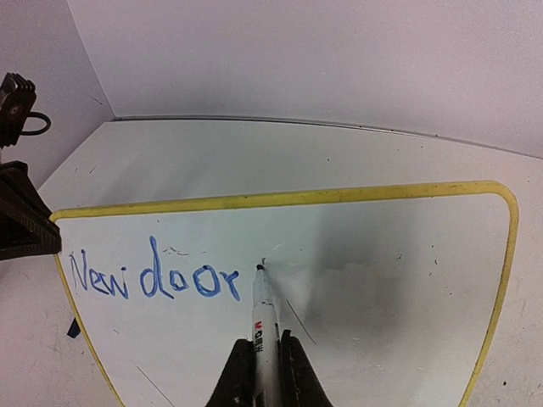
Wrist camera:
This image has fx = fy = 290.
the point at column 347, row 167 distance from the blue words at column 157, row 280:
35.5 cm
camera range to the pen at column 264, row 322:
10.1 cm
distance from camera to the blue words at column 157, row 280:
16.4 cm
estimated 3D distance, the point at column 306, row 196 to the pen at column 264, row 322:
6.0 cm
